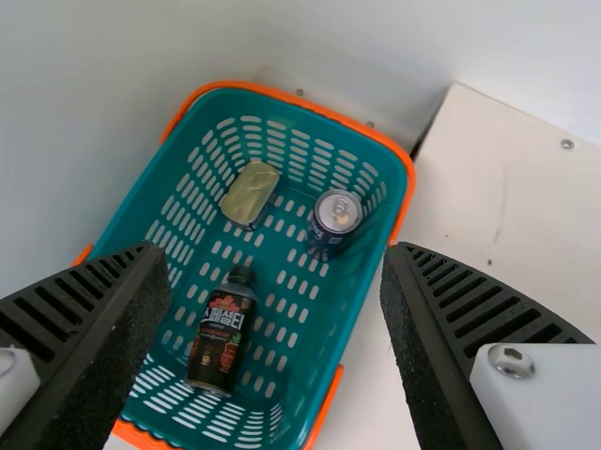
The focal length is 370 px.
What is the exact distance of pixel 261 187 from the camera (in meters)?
0.54

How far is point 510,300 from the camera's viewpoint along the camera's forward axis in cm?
8.6

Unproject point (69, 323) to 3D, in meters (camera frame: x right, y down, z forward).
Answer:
(-0.051, 0.023, 0.079)

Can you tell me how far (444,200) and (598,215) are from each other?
19.3cm

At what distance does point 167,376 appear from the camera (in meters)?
0.46

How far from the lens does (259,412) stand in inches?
18.21

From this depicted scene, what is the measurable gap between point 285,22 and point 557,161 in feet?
1.42

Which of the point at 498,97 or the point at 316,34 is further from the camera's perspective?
the point at 316,34

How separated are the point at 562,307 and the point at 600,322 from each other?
4.3 cm

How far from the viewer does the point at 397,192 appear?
1.271 feet

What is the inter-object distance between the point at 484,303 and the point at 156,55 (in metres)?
0.47

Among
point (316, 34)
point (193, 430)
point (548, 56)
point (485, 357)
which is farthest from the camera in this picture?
point (316, 34)

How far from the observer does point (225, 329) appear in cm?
44.8

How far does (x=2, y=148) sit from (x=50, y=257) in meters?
0.16

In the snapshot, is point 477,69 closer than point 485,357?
No

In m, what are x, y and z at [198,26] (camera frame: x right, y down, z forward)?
(-0.134, -0.255, 0.480)

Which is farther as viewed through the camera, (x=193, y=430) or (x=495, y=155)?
(x=495, y=155)

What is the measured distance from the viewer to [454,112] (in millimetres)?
489

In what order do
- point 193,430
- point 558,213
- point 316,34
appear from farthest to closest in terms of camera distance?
1. point 316,34
2. point 558,213
3. point 193,430

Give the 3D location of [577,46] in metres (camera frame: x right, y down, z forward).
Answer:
(0.298, -0.187, 0.392)

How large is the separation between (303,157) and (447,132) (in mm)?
193

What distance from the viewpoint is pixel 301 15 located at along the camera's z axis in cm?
53.3

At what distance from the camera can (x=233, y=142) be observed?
0.51m
